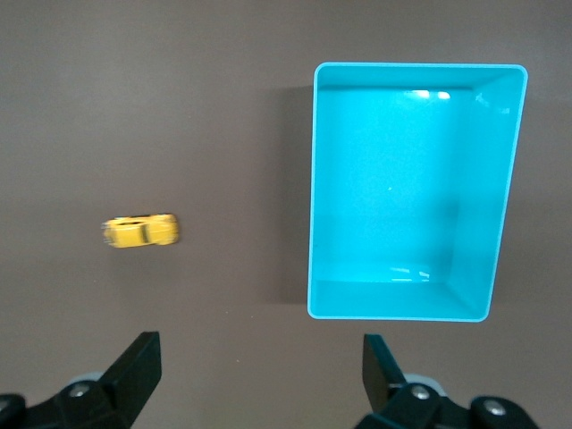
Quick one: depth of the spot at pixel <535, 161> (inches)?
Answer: 19.8 in
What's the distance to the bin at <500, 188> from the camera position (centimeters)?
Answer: 42.1 cm
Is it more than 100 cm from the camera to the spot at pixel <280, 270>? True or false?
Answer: false
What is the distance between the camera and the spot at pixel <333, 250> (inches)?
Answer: 21.4 in
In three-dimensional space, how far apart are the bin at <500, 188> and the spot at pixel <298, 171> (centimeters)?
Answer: 26.5 cm
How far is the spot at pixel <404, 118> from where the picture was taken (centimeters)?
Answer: 49.6 cm
